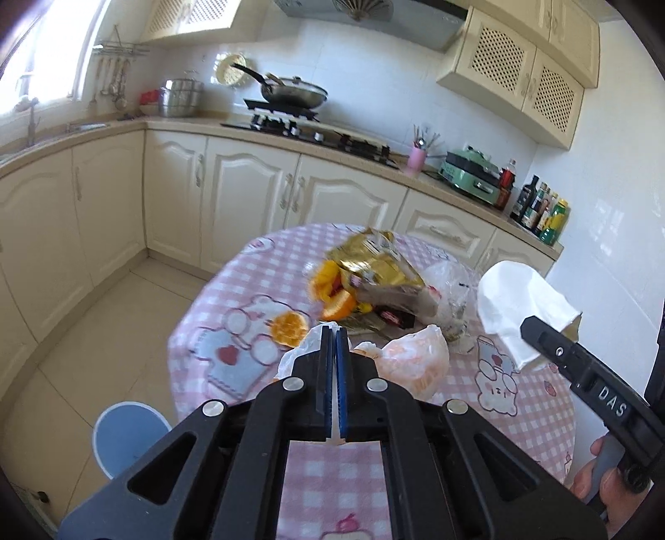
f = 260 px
Range to the spot at pixel (156,429) in millimeters? No need to be exact. Number only. 485
Please tell me the depth of the spot at pixel (422,294) as seen from the camera. Measure in millimeters. No need to be exact. Number only. 239
nearer the camera? the spot at pixel (446,124) or the spot at pixel (523,336) spot at pixel (523,336)
If you measured from the camera, would the spot at pixel (398,259) or the spot at pixel (152,396) be closer? spot at pixel (398,259)
Quick sanity check: the spot at pixel (436,154) more than 700 mm out from the camera? Write 1 for yes and 0 for no. 1
